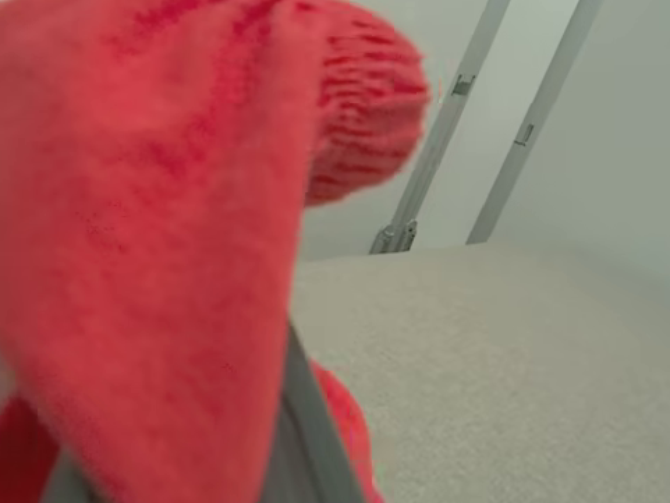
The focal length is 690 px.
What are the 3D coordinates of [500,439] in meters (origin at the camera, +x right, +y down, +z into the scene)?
(0.094, 0.109, 0.429)

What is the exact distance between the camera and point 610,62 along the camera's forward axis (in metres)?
0.975

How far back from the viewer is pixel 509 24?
115.2 centimetres

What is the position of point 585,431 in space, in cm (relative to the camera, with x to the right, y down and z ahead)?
(15.6, 11.3, 47.6)

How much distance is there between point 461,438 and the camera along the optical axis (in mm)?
416

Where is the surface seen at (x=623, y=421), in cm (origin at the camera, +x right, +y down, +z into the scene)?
(19.0, 11.3, 50.6)

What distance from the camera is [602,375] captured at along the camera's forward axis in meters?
0.560

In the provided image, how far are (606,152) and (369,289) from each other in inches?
22.61

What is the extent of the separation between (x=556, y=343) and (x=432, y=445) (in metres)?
0.227

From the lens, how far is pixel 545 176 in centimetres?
108.1

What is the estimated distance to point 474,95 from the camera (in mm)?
1236

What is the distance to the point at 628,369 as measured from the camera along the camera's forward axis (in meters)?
0.587

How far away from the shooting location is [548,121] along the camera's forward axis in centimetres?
106.6

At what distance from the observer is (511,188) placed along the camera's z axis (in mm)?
1139
